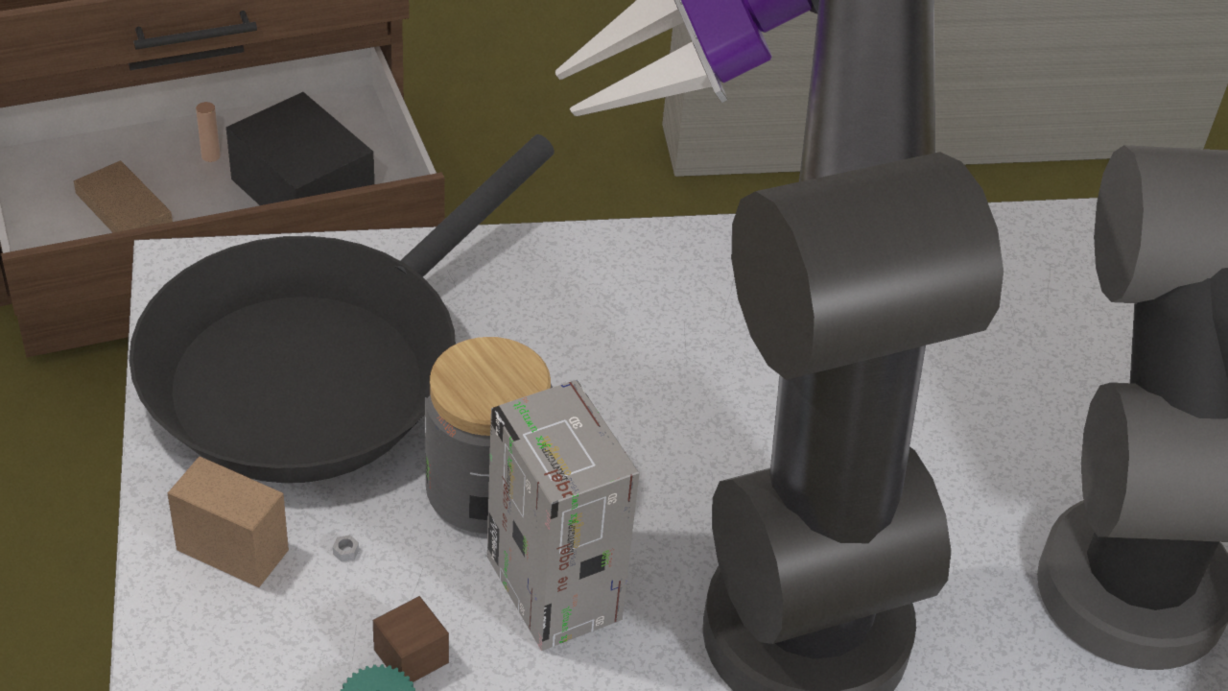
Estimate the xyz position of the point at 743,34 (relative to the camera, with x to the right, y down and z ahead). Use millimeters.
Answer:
(102, -244, 1482)

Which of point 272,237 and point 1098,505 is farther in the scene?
point 272,237

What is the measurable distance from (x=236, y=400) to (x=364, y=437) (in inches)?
4.05

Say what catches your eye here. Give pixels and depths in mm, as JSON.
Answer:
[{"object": "nut", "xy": [342, 543], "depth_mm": 1331}, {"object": "block", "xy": [412, 639], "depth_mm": 1239}]

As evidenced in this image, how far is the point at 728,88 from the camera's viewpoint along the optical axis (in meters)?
2.834

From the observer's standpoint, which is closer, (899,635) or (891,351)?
(891,351)

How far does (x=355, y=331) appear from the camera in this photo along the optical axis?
4.842ft

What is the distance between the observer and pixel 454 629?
129.1 centimetres

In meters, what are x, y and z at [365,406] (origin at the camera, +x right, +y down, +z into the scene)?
(-0.187, 0.046, 1.422)

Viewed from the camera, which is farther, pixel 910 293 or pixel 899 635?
pixel 899 635

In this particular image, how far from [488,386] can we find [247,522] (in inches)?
7.28

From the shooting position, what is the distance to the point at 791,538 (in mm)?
1164

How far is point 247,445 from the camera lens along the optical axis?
4.553 feet

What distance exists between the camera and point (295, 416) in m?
1.411

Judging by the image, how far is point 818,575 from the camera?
3.830 ft

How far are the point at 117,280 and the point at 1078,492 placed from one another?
1338 mm

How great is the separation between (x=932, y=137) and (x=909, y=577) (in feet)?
0.908

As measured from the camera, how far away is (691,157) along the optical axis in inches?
115.06
